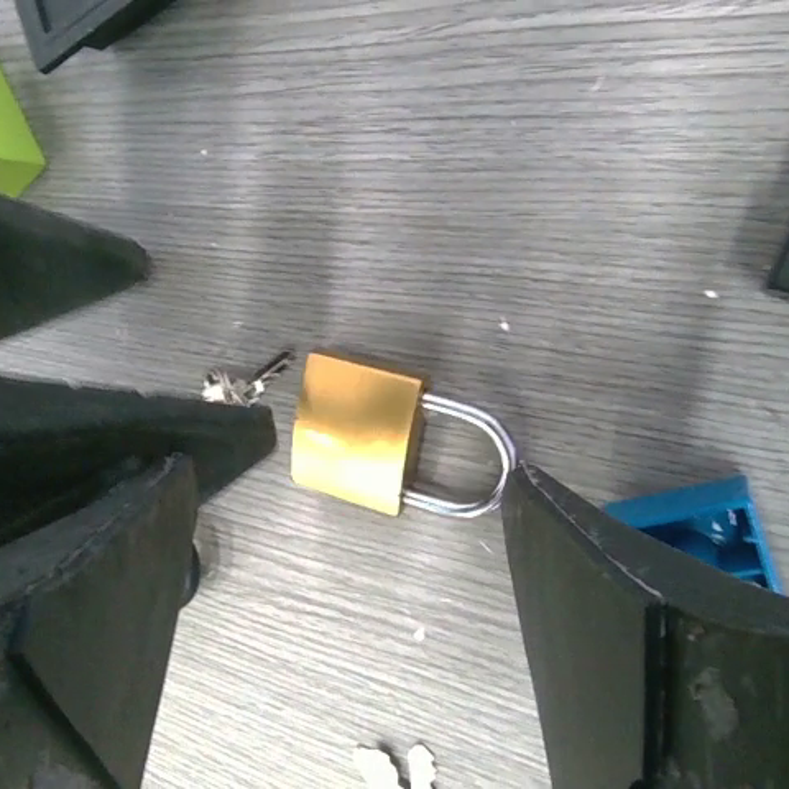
- the brass padlock @ (355,439) z distance from camera (centimetres): 17.5
